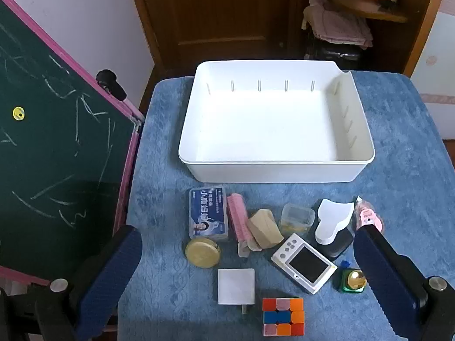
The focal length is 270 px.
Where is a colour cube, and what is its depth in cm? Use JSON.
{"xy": [282, 315], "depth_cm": 29.0}
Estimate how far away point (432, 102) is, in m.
0.980
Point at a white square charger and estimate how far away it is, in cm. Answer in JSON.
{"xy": [236, 286], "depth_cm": 33.6}
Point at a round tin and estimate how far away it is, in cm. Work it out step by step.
Location: (202, 252)
Edges: (186, 244), (219, 261)
Apparent size = √((219 − 186)² + (261 − 244)²) = 37 px
True size ≈ 5.3 cm
Distance from the camera = focal length × true size ÷ apparent size = 270 × 5.3 ÷ 37 = 38.7 cm
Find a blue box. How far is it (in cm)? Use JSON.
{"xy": [206, 217], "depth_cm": 39.0}
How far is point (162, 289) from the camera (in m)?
0.358
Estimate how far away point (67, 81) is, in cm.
49.2
